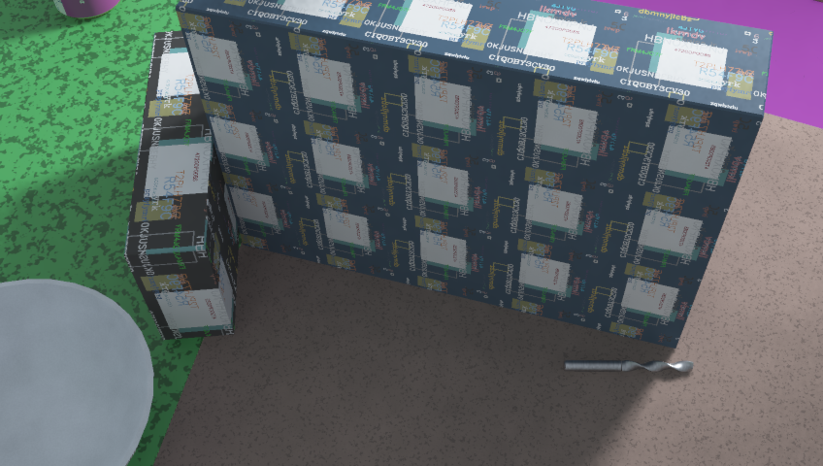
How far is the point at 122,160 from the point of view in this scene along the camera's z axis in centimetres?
64.3

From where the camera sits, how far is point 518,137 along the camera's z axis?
445 mm

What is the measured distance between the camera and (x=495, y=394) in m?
0.528

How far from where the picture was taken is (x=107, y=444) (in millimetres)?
508

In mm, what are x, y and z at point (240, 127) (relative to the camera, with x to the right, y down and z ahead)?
(-91, -56, 503)

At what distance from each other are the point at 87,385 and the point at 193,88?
0.597 ft

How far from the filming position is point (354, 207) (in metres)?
0.528

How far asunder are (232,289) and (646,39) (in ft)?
0.919

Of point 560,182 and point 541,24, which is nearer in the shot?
point 541,24

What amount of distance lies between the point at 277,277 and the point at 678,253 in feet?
0.795

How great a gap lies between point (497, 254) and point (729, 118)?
6.43 inches

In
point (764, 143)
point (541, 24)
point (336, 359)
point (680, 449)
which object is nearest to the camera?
point (541, 24)

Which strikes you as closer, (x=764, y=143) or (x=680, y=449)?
(x=680, y=449)

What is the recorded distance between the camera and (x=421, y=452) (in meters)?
0.508

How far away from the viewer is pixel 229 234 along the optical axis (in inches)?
22.25

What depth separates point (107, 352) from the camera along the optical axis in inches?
20.83

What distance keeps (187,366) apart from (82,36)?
1.029 feet

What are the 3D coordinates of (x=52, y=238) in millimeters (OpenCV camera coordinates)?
(-230, 3, 604)

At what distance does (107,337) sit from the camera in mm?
528

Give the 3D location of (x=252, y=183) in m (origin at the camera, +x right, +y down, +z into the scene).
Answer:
(-0.091, -0.028, 0.540)

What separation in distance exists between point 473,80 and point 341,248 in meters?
0.175

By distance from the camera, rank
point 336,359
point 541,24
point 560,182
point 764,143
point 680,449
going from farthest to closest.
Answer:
point 764,143 → point 336,359 → point 680,449 → point 560,182 → point 541,24

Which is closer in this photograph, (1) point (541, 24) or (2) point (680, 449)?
(1) point (541, 24)
